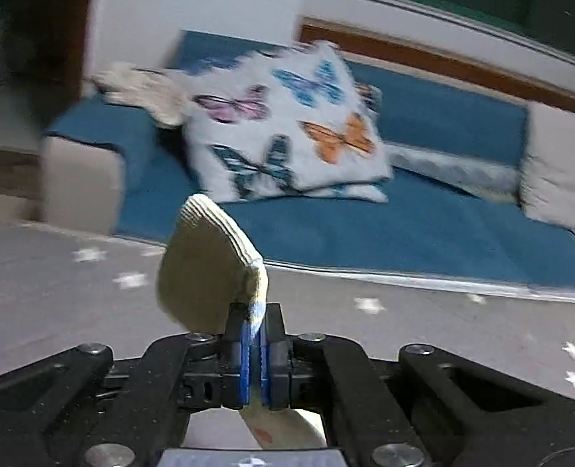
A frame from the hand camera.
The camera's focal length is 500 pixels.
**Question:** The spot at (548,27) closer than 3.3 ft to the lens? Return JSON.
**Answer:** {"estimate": false}

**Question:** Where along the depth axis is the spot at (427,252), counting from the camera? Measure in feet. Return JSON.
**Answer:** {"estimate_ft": 4.3}

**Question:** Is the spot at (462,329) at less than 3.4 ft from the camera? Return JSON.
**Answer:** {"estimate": true}

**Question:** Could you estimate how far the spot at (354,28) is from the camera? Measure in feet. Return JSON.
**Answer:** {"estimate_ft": 6.8}

